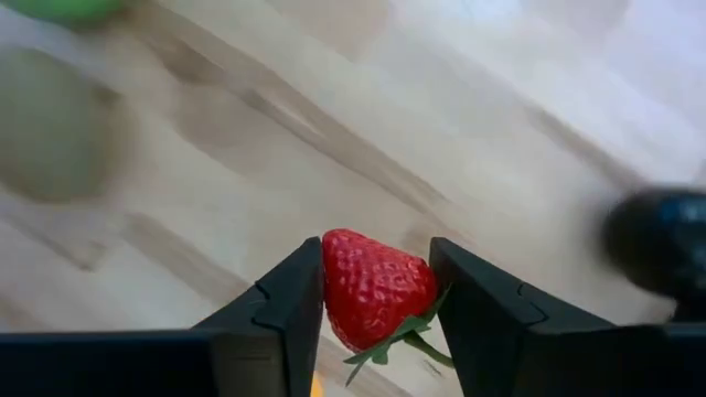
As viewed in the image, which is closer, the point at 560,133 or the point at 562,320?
the point at 562,320

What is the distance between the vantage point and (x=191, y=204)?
0.195m

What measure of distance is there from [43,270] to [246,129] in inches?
5.17

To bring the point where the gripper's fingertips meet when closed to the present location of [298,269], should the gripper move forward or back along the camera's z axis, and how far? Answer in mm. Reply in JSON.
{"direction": "back", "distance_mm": 27}

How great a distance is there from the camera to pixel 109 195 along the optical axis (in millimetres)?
193

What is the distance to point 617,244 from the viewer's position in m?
0.193

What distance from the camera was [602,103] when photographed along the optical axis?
20.7cm

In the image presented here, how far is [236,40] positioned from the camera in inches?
7.90

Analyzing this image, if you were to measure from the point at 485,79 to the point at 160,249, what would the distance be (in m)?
0.205

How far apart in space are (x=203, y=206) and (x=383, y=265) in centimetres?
13.8

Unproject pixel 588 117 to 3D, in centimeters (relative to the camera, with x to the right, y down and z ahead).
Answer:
(13.8, -4.6, 20.7)

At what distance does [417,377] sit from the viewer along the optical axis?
0.195 meters

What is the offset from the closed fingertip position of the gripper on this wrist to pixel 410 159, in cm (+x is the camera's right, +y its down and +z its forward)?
(2.3, -3.9, 9.2)

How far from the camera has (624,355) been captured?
4.2 centimetres

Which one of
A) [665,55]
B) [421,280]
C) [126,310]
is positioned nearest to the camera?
[421,280]

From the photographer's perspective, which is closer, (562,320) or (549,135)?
(562,320)

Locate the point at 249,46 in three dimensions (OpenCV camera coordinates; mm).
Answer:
(-57, -84, 201)

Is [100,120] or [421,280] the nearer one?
[421,280]

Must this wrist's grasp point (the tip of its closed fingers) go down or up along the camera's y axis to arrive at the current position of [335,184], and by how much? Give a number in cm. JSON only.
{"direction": "up", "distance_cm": 2.5}

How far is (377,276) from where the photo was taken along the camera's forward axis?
88mm

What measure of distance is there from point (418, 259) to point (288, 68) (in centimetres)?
14.8

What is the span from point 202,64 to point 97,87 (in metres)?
0.058

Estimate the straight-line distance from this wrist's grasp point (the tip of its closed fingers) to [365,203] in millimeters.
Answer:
91

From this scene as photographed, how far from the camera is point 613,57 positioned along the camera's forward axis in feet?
0.686

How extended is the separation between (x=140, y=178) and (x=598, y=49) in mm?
272

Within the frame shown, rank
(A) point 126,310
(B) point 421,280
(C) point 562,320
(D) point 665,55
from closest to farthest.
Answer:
(C) point 562,320 → (B) point 421,280 → (A) point 126,310 → (D) point 665,55

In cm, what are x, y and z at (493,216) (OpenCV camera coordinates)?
(8.0, 1.1, 20.1)
